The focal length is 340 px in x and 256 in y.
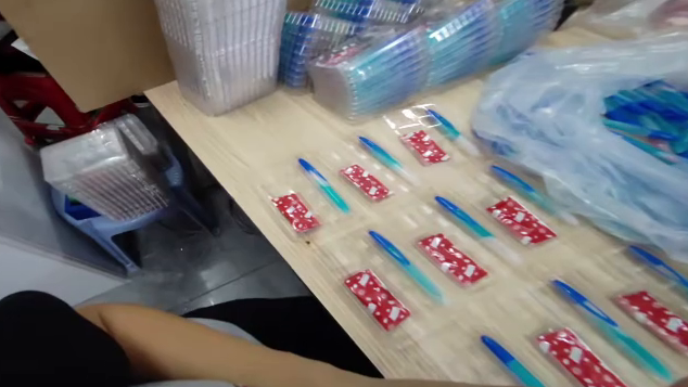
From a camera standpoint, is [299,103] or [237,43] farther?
[299,103]

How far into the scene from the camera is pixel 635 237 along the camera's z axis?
1.699 ft

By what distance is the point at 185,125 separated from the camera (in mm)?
519

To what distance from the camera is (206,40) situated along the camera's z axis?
38.4 centimetres

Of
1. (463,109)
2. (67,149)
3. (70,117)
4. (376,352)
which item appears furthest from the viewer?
(70,117)

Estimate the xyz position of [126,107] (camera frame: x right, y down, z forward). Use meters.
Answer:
(-0.942, -0.505, 1.294)

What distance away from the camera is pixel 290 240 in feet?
1.491

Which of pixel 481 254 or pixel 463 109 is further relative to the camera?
pixel 463 109

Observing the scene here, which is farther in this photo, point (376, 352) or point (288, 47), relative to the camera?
point (288, 47)

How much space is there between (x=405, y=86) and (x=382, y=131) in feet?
0.341

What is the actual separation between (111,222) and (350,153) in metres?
0.583

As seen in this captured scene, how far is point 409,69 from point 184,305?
100.4 cm

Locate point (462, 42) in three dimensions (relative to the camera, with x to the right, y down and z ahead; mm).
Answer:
(177, -313, 588)

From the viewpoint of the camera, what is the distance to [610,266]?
0.540 m

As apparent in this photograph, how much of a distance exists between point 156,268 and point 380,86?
0.989 m

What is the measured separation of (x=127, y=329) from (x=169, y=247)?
36.50 inches

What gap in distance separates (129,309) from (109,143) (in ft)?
1.400

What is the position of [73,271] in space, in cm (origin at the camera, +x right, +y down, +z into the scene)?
(-61.7, 25.6, 68.9)

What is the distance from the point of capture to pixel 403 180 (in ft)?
1.773

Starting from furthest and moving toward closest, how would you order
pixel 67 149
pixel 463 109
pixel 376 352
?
1. pixel 463 109
2. pixel 67 149
3. pixel 376 352

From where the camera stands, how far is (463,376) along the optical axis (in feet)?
1.419

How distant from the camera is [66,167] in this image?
1.554 ft

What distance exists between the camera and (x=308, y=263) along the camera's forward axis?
1.459 ft
